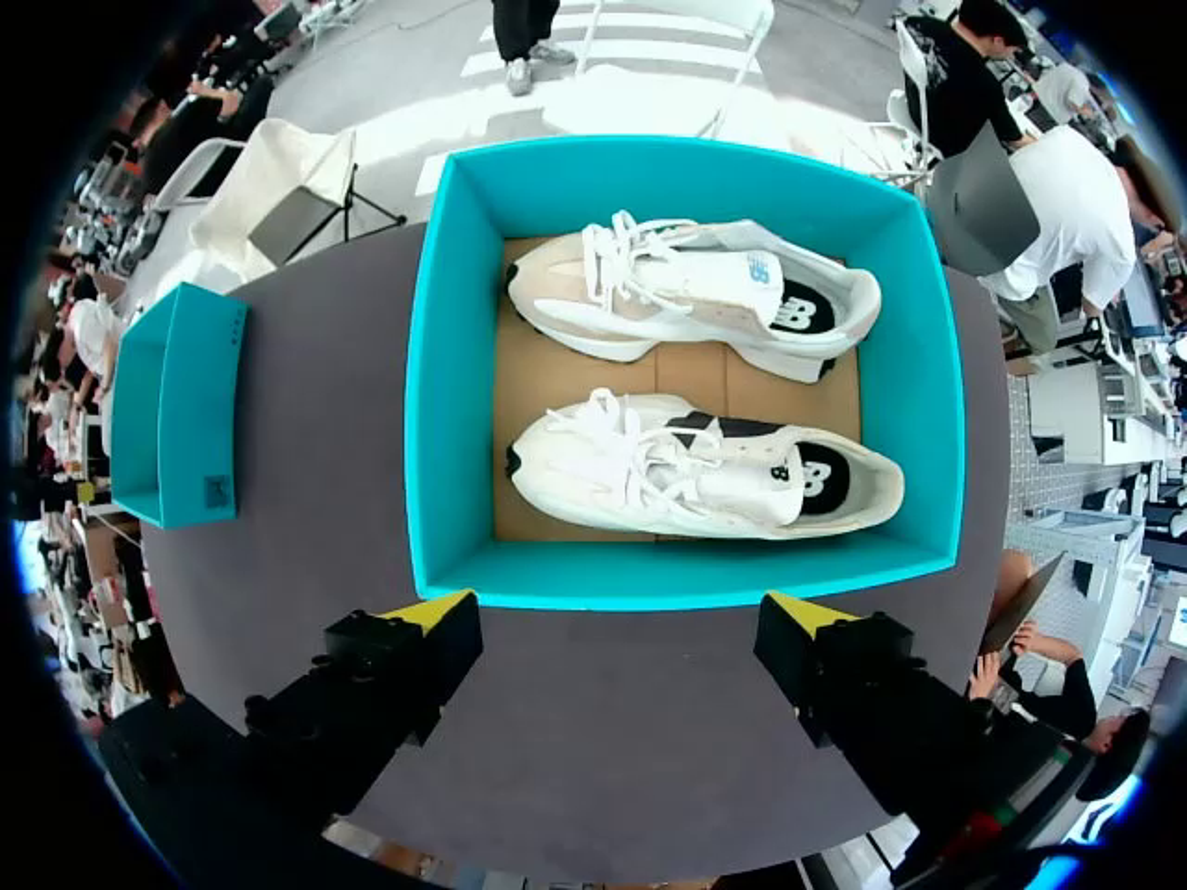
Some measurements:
(1) After rotating the picture half a turn, is the insole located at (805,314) on the right or left of the teal shoebox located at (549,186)? Return JSON.
Solution: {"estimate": "left"}
(2) If this image were rotated 180 degrees, on which side of the insole would the teal shoebox be, right or left? Return JSON.
Solution: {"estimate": "right"}
